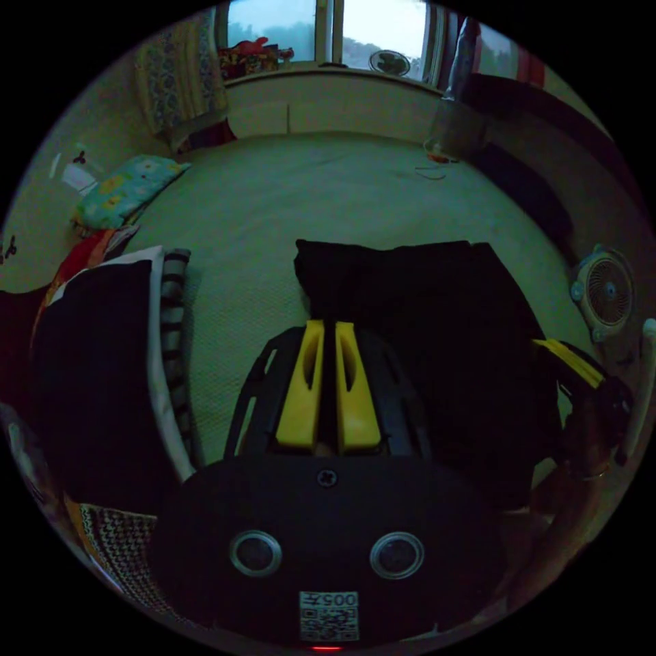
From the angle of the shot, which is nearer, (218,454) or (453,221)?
(218,454)

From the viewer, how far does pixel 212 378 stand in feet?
0.921

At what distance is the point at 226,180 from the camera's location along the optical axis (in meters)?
0.551

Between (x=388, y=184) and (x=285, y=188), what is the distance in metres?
0.356

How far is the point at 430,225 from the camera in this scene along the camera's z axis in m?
0.442

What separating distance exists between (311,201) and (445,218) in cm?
41.2

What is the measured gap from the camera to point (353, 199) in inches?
18.65

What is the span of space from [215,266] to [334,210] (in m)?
0.326

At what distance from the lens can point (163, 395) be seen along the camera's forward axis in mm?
199

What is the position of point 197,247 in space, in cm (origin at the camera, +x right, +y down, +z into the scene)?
(-33.7, -22.0, 38.7)

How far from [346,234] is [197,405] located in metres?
0.456

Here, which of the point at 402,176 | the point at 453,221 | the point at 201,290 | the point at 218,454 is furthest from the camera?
the point at 402,176

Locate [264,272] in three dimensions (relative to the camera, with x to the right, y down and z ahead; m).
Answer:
(-0.132, -0.122, 0.356)

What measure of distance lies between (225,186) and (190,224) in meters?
0.236

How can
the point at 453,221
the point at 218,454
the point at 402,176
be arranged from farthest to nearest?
the point at 402,176 > the point at 453,221 > the point at 218,454

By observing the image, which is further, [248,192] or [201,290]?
[248,192]

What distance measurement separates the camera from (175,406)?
22.2cm

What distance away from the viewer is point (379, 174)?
1.893 feet

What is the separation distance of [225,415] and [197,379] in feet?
0.262

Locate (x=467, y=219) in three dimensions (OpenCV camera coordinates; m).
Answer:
(0.463, -0.387, 0.483)

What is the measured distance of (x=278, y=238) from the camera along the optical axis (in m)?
0.392

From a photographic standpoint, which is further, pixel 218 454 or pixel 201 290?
pixel 201 290

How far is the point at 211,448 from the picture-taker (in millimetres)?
244
